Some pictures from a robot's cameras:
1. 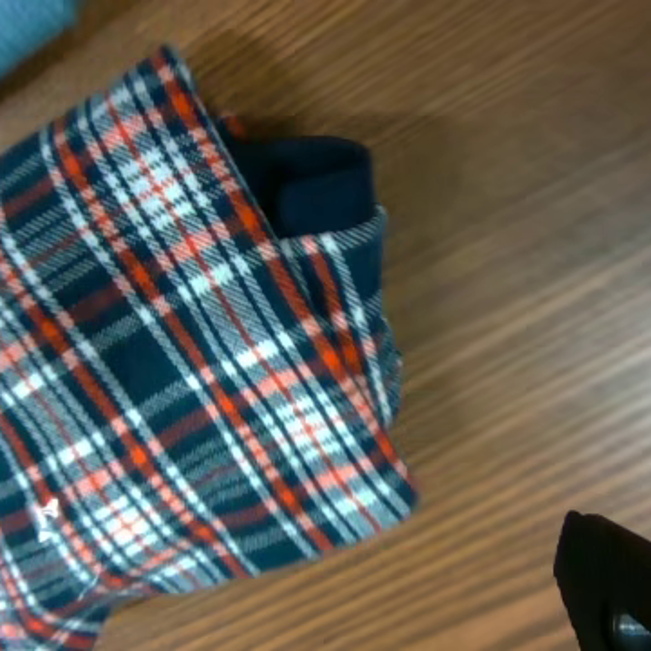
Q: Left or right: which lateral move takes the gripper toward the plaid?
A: left
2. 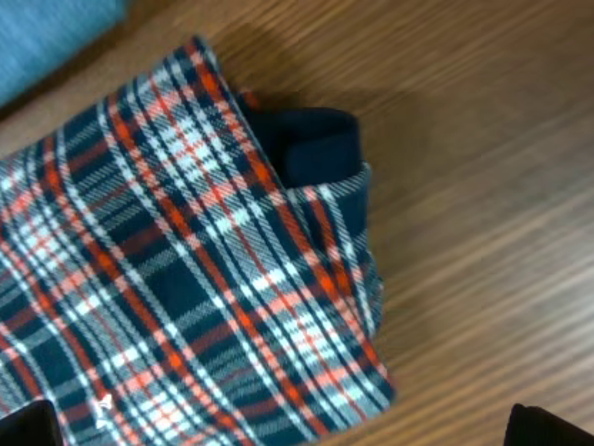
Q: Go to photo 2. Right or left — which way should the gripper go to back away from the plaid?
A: right
